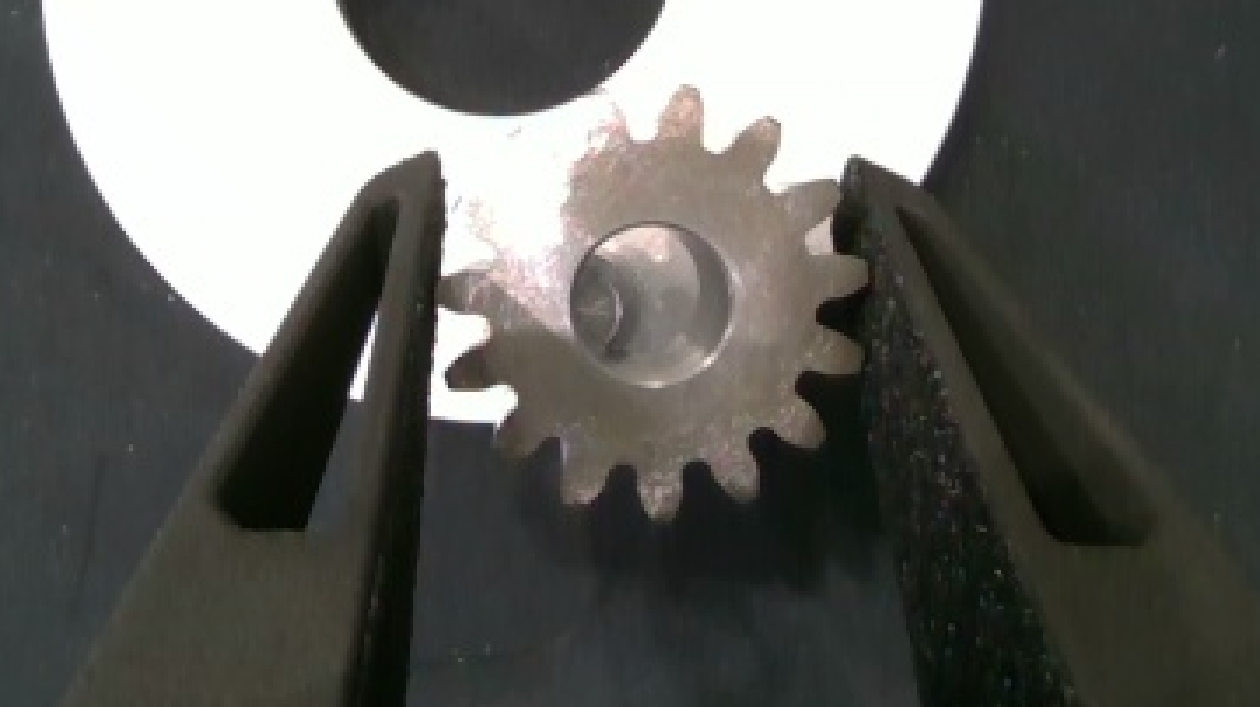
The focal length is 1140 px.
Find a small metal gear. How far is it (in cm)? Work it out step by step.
Location: (719, 334)
Edge pixels: (498, 445), (835, 183)
Span in the image = √((835 - 498)² + (445 - 183)²) = 427 px
Actual span ≈ 4.1 cm
Depth = focal length · actual span / span in the image = 1140 · 4.1 / 427 = 10.9 cm
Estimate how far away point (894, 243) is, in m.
0.104
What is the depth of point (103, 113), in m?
0.173
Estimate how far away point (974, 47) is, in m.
0.172
